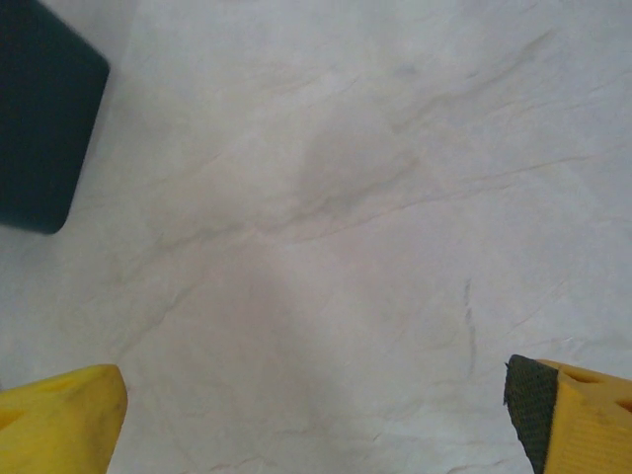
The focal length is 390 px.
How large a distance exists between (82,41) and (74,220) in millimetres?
109

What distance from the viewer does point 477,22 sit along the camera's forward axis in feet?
0.692

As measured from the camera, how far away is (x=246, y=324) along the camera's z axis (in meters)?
0.209

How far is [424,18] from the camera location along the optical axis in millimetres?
217

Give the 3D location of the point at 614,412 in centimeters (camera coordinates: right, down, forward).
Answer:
(5.2, 3.0, 6.6)

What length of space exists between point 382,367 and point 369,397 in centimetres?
1.6

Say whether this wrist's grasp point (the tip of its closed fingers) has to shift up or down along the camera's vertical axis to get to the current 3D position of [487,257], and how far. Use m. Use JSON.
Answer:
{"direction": "up", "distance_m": 0.026}

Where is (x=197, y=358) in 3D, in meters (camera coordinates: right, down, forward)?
(-0.062, 0.066, 0.211)

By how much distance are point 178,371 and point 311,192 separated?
12.3cm

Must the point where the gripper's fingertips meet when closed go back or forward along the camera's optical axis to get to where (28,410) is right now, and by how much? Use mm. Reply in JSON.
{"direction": "back", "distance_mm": 23}

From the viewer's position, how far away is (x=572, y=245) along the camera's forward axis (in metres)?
0.184

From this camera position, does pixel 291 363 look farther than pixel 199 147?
No

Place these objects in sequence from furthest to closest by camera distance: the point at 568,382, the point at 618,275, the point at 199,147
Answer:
the point at 199,147 → the point at 618,275 → the point at 568,382

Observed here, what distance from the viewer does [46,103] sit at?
21.6cm

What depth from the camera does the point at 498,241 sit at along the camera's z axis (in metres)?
0.191

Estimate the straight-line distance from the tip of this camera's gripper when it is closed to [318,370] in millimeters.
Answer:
110

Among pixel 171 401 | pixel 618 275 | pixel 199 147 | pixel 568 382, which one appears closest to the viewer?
pixel 568 382

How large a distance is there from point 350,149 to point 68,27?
0.179 metres

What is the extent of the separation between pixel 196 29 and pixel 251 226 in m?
0.137

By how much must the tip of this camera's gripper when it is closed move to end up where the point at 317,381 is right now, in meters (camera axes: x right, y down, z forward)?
(0.002, 0.038, 0.104)

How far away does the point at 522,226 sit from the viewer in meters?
0.189

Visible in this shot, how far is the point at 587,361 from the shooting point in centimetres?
17.5

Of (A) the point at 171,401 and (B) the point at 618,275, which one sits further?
(A) the point at 171,401

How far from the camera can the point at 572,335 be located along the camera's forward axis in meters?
0.177

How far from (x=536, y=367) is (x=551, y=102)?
16.7 centimetres

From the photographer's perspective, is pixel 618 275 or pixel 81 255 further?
pixel 81 255

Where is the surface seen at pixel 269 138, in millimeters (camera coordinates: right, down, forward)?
(-24, -58, 224)
